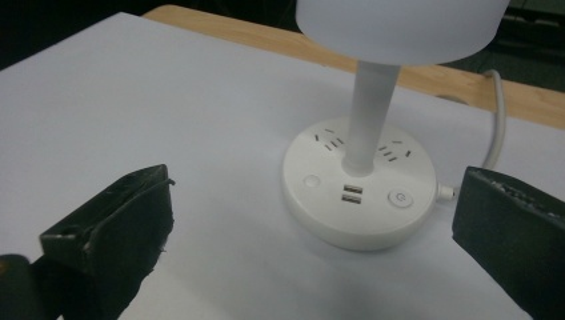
[request] Tell me which of the point at x=525, y=30 and the power button @ x=400, y=198 is more distant from the lens. Use a full sentence.
[reply] Of the point at x=525, y=30 and the power button @ x=400, y=198, the one with the larger depth is the point at x=525, y=30.
[request] From the camera, how far is the point at x=143, y=284? Answer in centimeters. Use a full sentence.
[reply] The point at x=143, y=284 sits 20.2 centimetres from the camera.
[request] nearer the camera? the point at x=285, y=251 or the point at x=545, y=20
Use a full sentence.
[reply] For the point at x=285, y=251 versus the point at x=545, y=20, closer to the camera is the point at x=285, y=251.
[request] Compute the depth of the point at x=223, y=194 in camera coordinates. Answer in centimeters. Use a full sentence.
[reply] The point at x=223, y=194 sits 24.8 centimetres from the camera.
[request] What's the distance to the point at x=304, y=150 from the camera position? Answer in centimeters. Use a full sentence.
[reply] The camera sees the point at x=304, y=150 at a depth of 23.6 centimetres.
[request] i need the depth for the point at x=233, y=252
Answer in centimeters. Use a full sentence.
[reply] Looking through the camera, the point at x=233, y=252 is about 21.4 centimetres away.
[request] Based on this photo, what's the distance between the point at x=223, y=194 and the power button @ x=400, y=198? Answer in centimeters. Use a full sentence.
[reply] As the crow flies, the point at x=223, y=194 to the power button @ x=400, y=198 is 14.1 centimetres.
